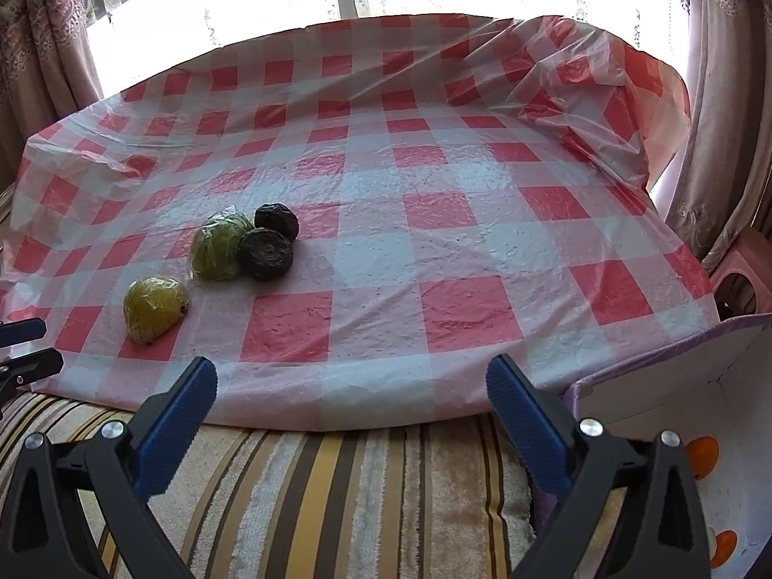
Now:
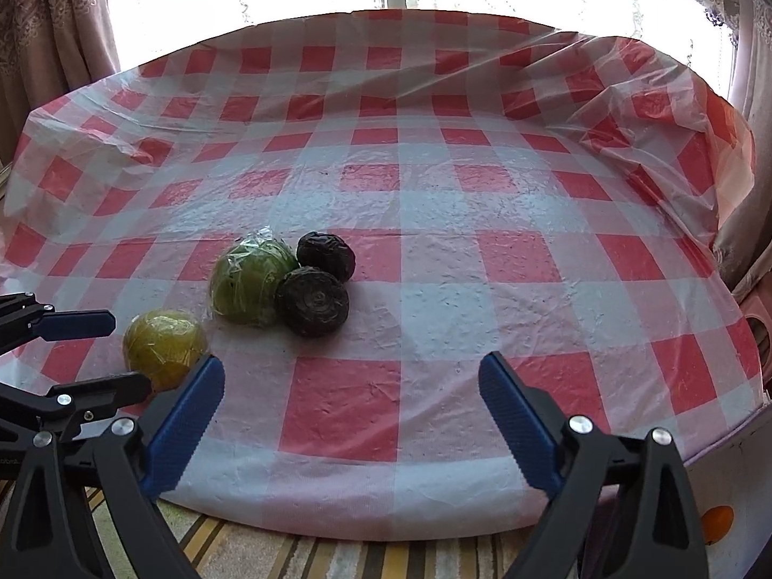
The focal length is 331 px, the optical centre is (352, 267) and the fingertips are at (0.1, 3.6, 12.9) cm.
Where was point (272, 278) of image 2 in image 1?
[235, 239]
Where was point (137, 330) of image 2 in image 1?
[135, 289]
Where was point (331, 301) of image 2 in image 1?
[278, 251]
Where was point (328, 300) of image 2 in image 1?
[275, 250]
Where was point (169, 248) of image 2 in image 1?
[158, 238]
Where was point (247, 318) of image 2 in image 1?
[218, 273]
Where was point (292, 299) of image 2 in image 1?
[248, 250]
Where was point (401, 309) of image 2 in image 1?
[335, 255]
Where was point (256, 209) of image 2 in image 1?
[227, 201]
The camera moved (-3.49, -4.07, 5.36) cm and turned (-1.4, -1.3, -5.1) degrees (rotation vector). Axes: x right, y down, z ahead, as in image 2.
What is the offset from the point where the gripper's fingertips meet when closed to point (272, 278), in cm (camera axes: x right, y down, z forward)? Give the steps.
In image 1: (235, 239)
Lens distortion: small
Corrected for the turn = (235, 239) rotated by (1.4, 1.3, 5.1) degrees = (246, 221)
Parallax in y = 221 − 278 = -57 px
Pixels from centre = 221 − 267 = -46 px
Depth = (focal length × move down − pixels from centre × move ahead) ÷ parallax = (331 × (-4.07) − (-46) × 5.36) ÷ (-57) = (-1347.17 − (-246.56)) ÷ (-57) = -1100.61 ÷ (-57) = 19.3 cm
Right of the camera = (x − centre x) × depth ÷ focal length = (272 − 352) × 19.3 ÷ 331 = -4.7 cm
Down from the camera = (y − centre y) × depth ÷ focal length = (278 − 267) × 19.3 ÷ 331 = 0.6 cm
Offset = (right, down, depth) − fingertips = (-4.7, 0.6, 19.3) − (0.1, 3.6, 12.9) = (-4.8, -3.0, 6.4) cm
Would the fingertips close on that exact spot? no
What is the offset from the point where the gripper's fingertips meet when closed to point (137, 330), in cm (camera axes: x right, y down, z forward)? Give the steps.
In image 1: (135, 289)
Lens distortion: too large to triangulate
Estimated depth ≈ 16.3 cm
Right of the camera ≈ -12.7 cm
Down from the camera ≈ 3.7 cm
Offset = (right, down, depth) − fingertips = (-12.7, 3.7, 16.3) − (0.1, 3.6, 12.9) = (-12.8, 0.1, 3.4) cm
Would the fingertips close on that exact spot? no
